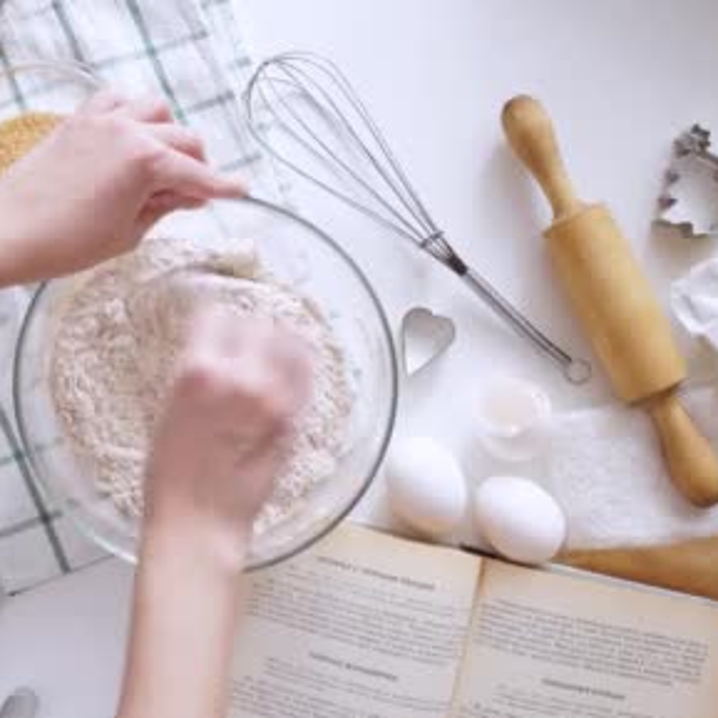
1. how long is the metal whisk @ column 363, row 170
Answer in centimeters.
27.3 cm
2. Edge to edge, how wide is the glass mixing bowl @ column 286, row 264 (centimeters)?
21.9 cm
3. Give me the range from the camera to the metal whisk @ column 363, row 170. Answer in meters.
0.865 m
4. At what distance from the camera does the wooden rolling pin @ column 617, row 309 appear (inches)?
32.4 in
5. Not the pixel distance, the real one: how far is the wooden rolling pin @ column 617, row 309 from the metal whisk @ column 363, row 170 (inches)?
6.8 in
